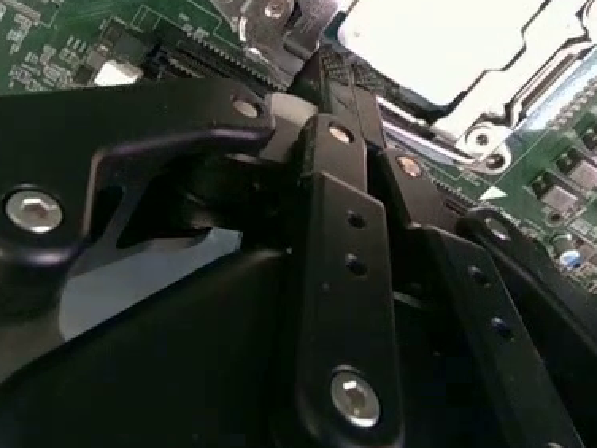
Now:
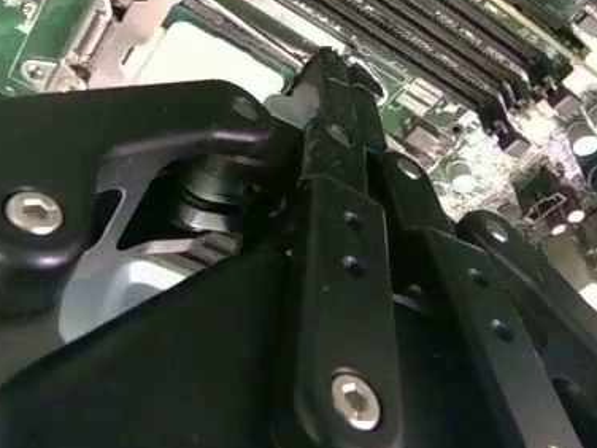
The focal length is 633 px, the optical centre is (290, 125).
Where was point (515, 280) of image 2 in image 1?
on the gripper
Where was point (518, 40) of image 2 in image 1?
out of view
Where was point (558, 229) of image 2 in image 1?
out of view
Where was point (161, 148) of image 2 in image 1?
on the gripper
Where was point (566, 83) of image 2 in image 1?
out of view
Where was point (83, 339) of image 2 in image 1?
on the gripper
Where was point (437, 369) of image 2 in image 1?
on the gripper
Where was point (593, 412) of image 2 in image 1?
on the gripper
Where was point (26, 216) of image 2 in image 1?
on the gripper
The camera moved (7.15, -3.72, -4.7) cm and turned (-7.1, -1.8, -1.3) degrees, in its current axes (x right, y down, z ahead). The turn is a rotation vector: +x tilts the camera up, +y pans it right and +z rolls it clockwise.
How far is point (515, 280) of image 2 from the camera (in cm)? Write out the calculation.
Same point in image 1: it moves with the camera, so can't triangulate
Depth by eye ≈ 10.5 cm
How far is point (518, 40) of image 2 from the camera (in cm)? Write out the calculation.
Same point in image 1: out of view, so can't triangulate
Depth by eye ≈ 18.4 cm
